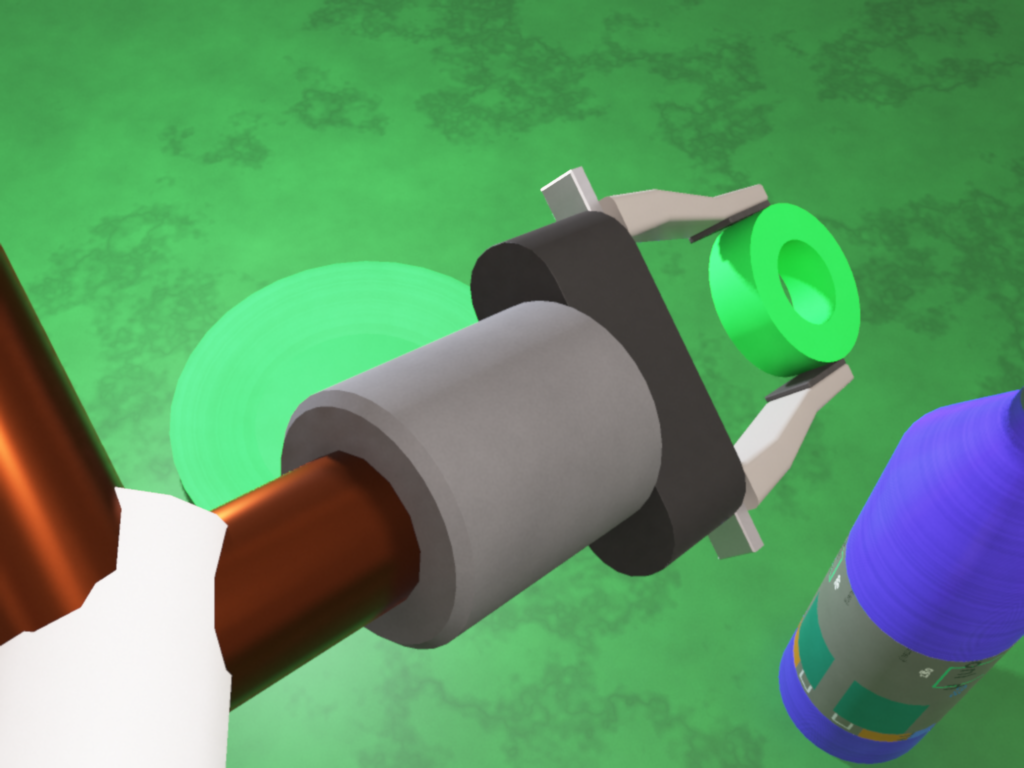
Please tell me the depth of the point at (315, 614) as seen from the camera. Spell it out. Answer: twenty-four centimetres
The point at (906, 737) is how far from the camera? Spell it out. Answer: sixty centimetres
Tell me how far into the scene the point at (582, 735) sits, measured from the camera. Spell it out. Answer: sixty-four centimetres
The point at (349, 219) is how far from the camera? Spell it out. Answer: eighty-seven centimetres
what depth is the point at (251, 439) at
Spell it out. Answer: seventy-five centimetres
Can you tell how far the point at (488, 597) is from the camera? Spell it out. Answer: twenty-six centimetres
